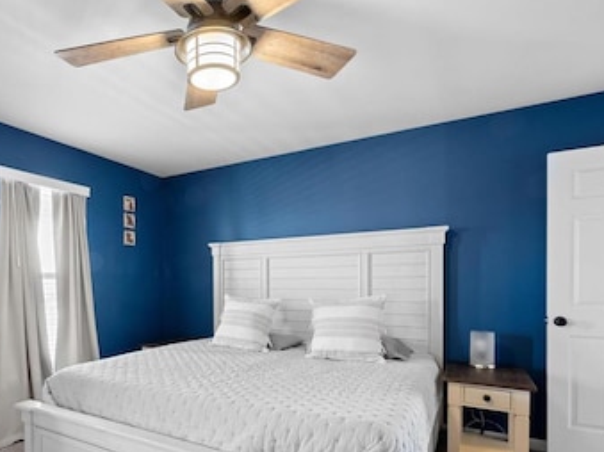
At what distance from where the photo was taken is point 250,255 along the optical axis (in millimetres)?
4358

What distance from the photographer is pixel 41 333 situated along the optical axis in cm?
317

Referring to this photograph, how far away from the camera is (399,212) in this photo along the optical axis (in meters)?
3.98

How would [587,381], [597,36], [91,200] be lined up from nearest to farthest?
[597,36]
[587,381]
[91,200]

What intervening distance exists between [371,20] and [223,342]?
2.41 meters

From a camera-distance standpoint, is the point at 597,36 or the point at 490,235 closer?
the point at 597,36

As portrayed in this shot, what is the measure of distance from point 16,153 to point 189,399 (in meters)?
2.50

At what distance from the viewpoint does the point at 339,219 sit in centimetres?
415

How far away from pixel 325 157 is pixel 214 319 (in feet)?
6.28

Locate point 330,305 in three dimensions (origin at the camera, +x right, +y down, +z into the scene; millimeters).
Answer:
(178, 624, 3542)

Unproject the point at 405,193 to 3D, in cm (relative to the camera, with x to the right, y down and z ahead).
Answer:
(78, -25, 398)

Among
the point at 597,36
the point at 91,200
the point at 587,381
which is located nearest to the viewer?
the point at 597,36

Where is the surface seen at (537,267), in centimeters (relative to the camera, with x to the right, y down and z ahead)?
(157, 32, 358)

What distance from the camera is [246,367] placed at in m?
2.73

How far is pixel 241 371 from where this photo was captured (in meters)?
2.63

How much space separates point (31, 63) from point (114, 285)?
2.40 metres

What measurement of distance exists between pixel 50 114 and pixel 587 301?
12.6ft

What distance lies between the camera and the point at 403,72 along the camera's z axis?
9.58 feet

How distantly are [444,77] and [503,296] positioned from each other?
64.6 inches

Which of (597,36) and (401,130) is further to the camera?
(401,130)

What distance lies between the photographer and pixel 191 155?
4.23 m

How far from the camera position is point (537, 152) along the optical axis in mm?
3658

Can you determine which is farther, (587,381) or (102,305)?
(102,305)
